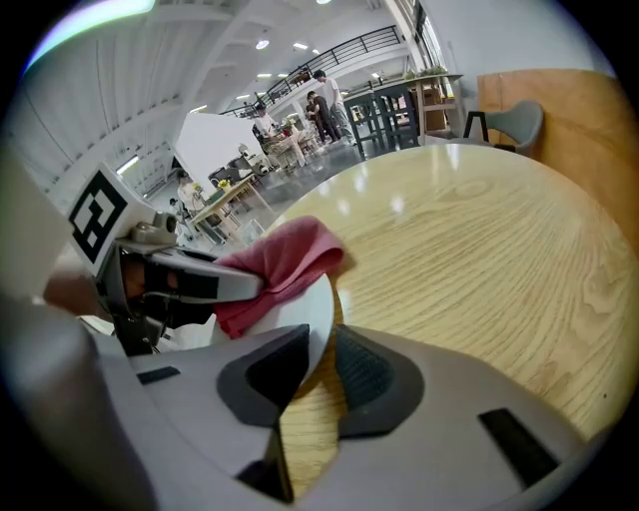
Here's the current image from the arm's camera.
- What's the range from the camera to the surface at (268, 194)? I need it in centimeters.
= 293.3
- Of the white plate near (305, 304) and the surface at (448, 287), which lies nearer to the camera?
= surface at (448, 287)
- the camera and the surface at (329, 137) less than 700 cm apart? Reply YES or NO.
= YES
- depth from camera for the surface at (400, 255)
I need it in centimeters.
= 12.6
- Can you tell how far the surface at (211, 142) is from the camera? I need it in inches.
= 132.1
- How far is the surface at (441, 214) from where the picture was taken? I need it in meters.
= 0.132
